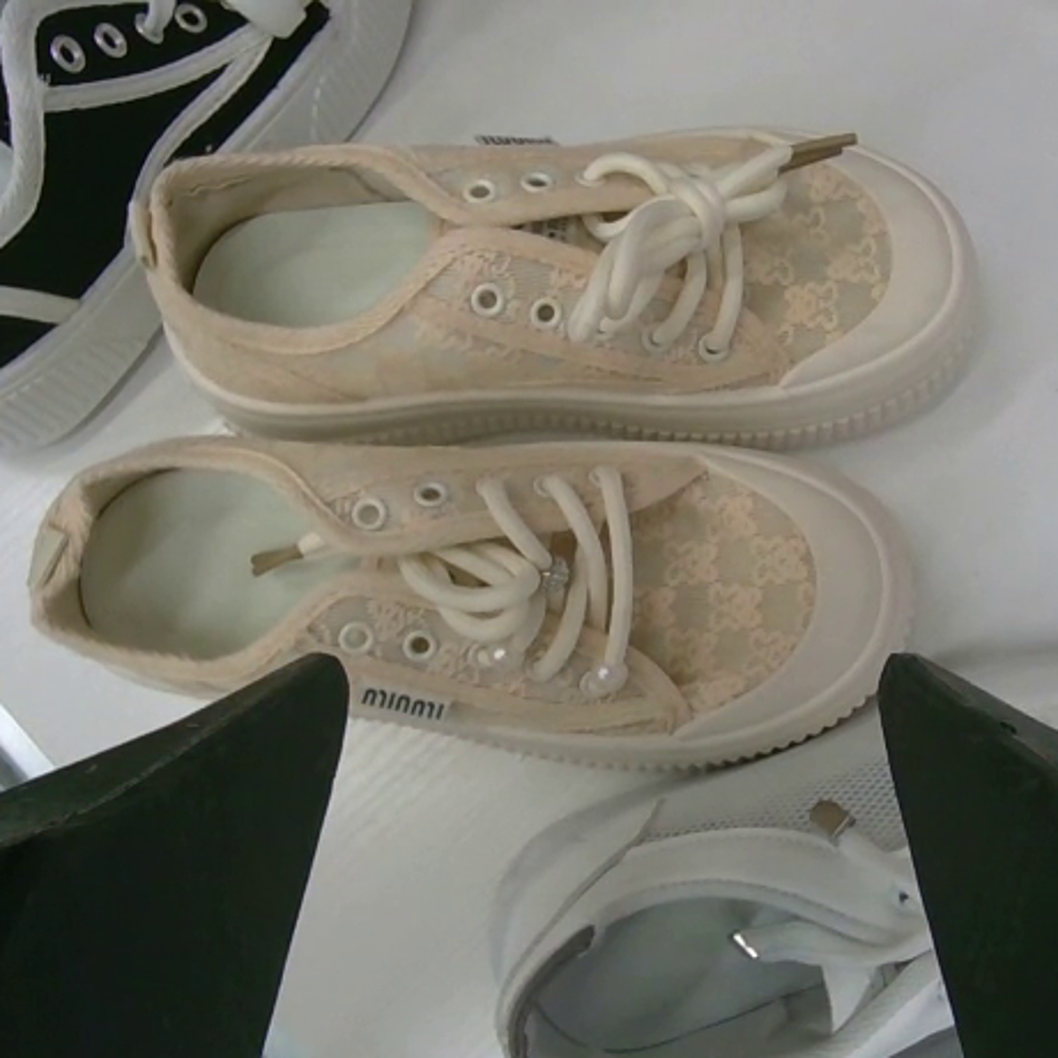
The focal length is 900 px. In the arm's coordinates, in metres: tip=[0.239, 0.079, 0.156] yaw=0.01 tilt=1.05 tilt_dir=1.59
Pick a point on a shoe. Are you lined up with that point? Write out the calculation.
Shoe: at (26, 311)
Where the gripper would land if lowered straight down: (614, 696)
Gap right in the picture ~ -0.174 m
Gap up in the picture ~ 0.110 m
Picture right, in the arm's axes = (cos(yaw), sin(yaw)) = (cos(0.01), sin(0.01)) = (1.000, 0.010)
Picture up, in the arm's axes = (-sin(yaw), cos(yaw)) = (-0.010, 1.000)
Move = gap right * picture right + gap up * picture up = -0.174 * (1.000, 0.010) + 0.110 * (-0.010, 1.000) = (-0.175, 0.108) m
Target = tip + move = (0.239, 0.079) + (-0.175, 0.108) = (0.064, 0.187) m
Length of the move = sqrt((-0.175)**2 + 0.108**2) = 0.206 m
Lined up (within 0.02 m)? 0.206 >= 0.02, so no
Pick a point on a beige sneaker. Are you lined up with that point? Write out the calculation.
Beige sneaker: at (594, 603)
Where the gripper would land if lowered straight down: (614, 696)
Gap right in the picture ~ -0.005 m
Gap up in the picture ~ 0.023 m
Picture right, in the arm's axes = (cos(yaw), sin(yaw)) = (cos(0.01), sin(0.01)) = (1.000, 0.010)
Picture up, in the arm's axes = (-sin(yaw), cos(yaw)) = (-0.010, 1.000)
Move = gap right * picture right + gap up * picture up = -0.005 * (1.000, 0.010) + 0.023 * (-0.010, 1.000) = (-0.005, 0.023) m
Target = tip + move = (0.239, 0.079) + (-0.005, 0.023) = (0.234, 0.102) m
Length of the move = sqrt((-0.005)**2 + 0.023**2) = 0.024 m
Lined up (within 0.02 m)? 0.024 >= 0.02, so no
